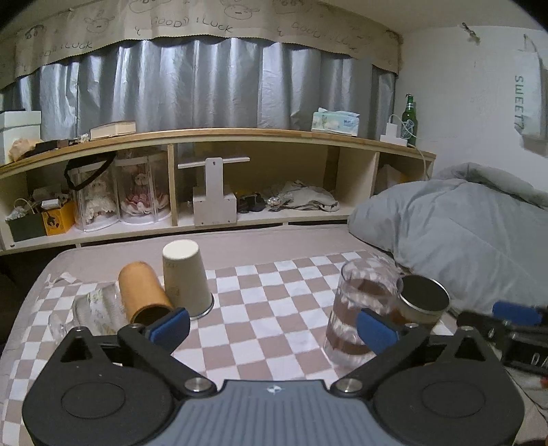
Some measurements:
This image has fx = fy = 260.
Judging by eye, the surface at x=126, y=320 is 12.2 in from the camera.
The direct distance between the surface at x=126, y=320 and the checkered cloth near x=266, y=302 works out to 9.0 in.
In this image, the depth of the checkered cloth near x=266, y=302 is roughly 16.7 in.
The distance from the surface at x=111, y=183 to the surface at x=418, y=110 is 51.7 in.
In this image, the depth of the surface at x=243, y=119 is roughly 36.4 in.
Taking depth into account, the surface at x=310, y=292 and the surface at x=323, y=194 are 23.0 in apart.
